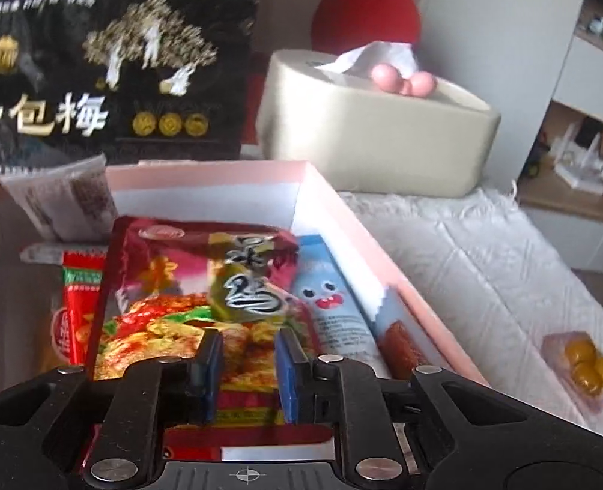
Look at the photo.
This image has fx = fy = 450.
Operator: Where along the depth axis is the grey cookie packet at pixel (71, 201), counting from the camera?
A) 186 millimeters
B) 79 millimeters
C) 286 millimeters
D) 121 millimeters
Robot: A
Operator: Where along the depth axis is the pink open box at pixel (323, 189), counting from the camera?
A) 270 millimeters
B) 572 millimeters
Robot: A
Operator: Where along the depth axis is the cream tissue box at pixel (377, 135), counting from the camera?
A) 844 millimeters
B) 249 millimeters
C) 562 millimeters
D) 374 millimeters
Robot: D
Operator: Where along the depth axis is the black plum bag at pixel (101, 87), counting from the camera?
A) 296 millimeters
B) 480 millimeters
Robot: A
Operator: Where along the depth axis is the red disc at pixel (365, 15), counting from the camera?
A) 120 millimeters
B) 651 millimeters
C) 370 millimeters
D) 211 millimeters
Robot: B
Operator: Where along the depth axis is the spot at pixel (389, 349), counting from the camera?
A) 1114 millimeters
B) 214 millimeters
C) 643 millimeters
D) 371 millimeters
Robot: B
